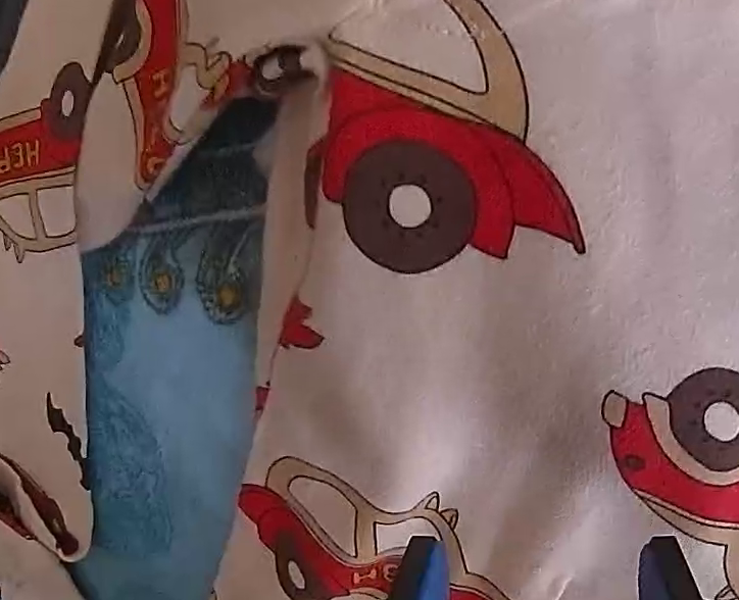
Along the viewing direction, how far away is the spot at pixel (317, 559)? approximately 0.181 m
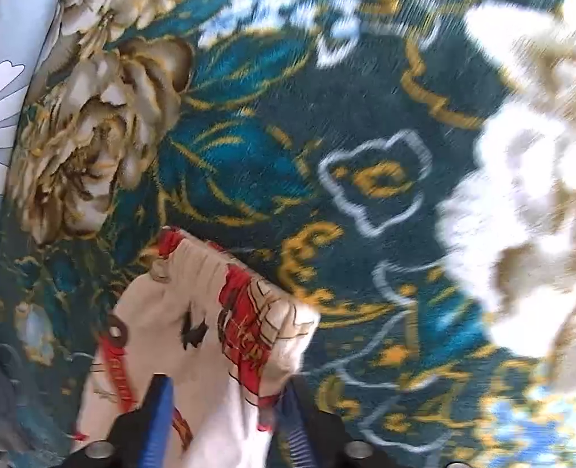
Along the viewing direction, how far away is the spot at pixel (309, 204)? approximately 0.182 m
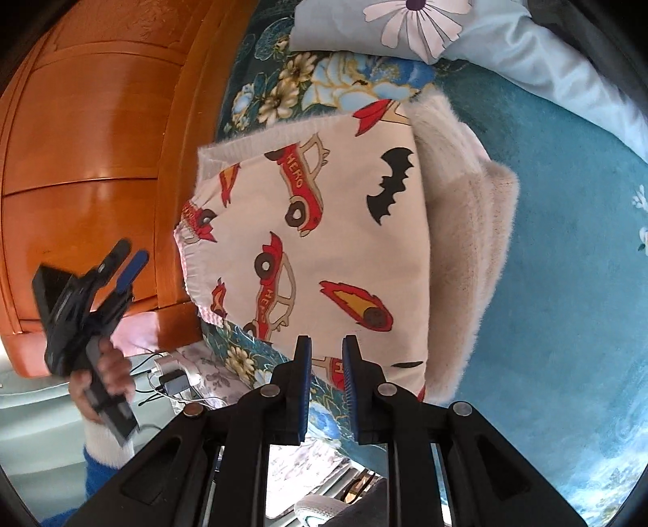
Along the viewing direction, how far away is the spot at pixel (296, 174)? approximately 0.191 m
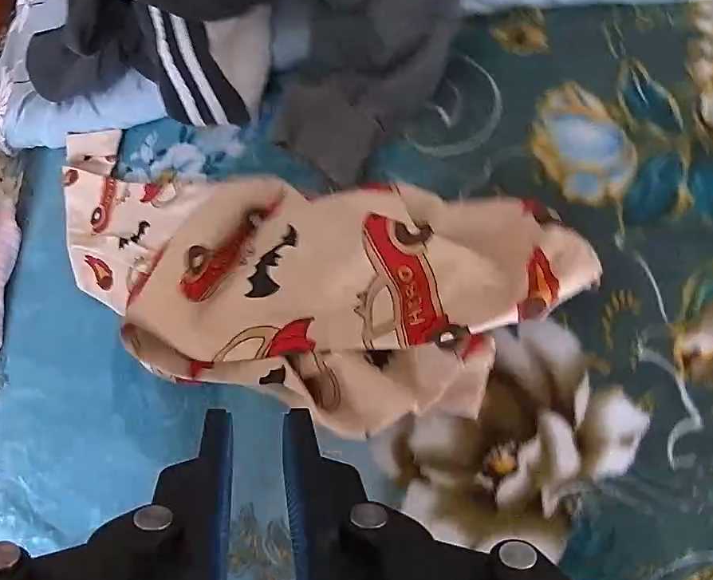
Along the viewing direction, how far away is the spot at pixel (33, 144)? approximately 0.569 m
